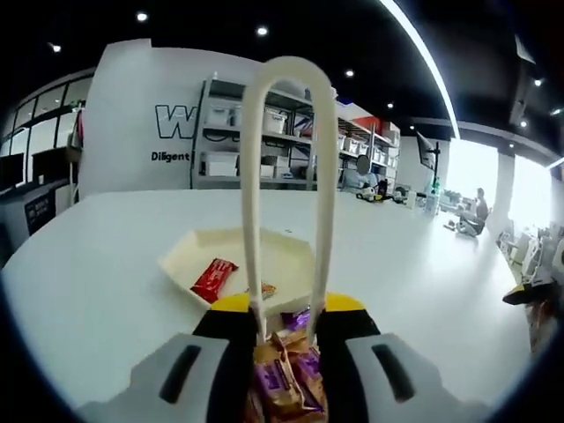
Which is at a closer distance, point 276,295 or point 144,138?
point 276,295

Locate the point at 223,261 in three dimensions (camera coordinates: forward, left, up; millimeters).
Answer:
(230, 82, -65)

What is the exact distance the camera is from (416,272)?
27.9 centimetres

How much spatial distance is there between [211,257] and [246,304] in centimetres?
19.7

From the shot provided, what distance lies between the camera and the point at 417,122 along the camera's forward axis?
3.674 meters

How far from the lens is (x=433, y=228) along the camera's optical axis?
2.020ft

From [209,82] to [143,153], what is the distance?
1.183 meters

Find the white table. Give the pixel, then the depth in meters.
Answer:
(423, 273), 0.273 meters

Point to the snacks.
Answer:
(284,384)

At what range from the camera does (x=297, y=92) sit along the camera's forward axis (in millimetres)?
2656

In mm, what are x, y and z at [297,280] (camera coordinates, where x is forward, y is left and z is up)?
(239, -16, -92)

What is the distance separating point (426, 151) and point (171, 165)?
3.017 meters

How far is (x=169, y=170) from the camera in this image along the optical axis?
2030 mm

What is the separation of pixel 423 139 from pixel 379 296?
205.1 cm

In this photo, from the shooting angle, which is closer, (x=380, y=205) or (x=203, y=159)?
(x=380, y=205)

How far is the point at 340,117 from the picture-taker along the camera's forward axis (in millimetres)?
2555

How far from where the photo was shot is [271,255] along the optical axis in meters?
0.295

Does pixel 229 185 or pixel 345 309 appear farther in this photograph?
pixel 229 185

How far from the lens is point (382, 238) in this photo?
0.456 metres

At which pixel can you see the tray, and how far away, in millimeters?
(189, 259), 236 millimeters

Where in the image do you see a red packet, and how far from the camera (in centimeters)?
(215, 280), 18.9 centimeters
